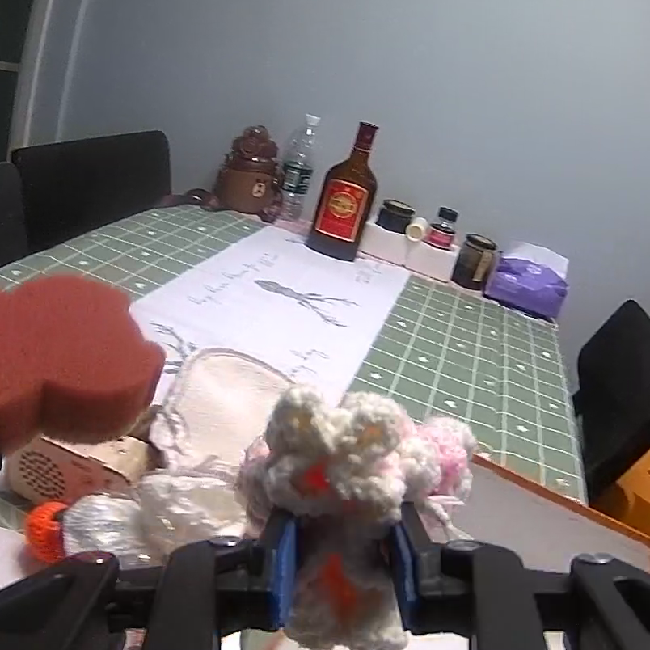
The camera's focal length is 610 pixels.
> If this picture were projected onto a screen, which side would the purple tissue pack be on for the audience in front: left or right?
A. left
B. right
B. right
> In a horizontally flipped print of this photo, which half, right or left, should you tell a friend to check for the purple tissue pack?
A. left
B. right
A. left
